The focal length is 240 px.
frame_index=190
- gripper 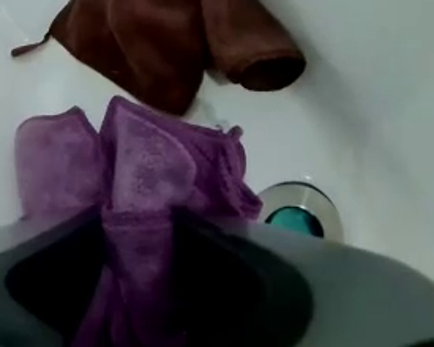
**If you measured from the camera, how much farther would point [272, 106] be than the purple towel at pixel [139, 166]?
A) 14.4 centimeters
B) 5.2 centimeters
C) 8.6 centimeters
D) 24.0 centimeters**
B

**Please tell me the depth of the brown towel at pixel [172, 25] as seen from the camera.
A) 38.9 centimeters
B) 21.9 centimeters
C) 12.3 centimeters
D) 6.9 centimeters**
C

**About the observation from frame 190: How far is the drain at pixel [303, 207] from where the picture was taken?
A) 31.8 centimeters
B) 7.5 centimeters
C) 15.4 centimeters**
C

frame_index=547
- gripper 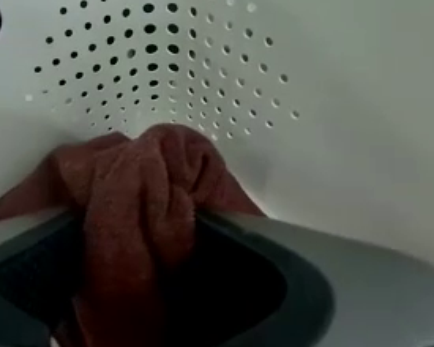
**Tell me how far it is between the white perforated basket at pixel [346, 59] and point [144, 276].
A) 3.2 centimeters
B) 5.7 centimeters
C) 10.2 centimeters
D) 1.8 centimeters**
C

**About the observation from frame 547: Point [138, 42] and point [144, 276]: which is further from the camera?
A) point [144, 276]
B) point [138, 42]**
B

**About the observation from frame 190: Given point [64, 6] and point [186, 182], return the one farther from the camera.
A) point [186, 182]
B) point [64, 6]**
B

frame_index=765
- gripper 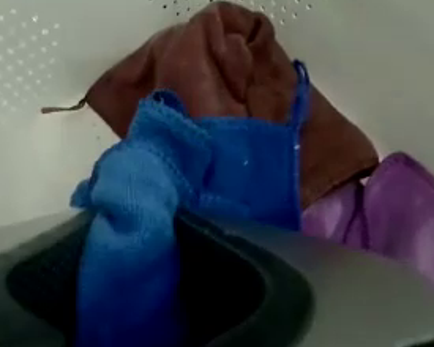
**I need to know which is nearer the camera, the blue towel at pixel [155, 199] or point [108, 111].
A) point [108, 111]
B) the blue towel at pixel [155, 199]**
B

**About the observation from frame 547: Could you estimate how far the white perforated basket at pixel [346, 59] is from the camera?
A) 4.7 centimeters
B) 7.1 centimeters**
B

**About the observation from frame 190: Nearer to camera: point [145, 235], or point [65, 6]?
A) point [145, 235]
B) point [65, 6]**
A

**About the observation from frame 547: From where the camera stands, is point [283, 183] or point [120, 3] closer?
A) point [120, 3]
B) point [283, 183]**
A

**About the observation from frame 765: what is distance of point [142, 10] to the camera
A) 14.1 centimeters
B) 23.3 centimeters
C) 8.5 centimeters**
A

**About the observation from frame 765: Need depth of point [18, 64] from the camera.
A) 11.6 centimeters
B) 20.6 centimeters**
A

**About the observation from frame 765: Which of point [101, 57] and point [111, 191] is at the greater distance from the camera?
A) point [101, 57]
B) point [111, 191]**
A

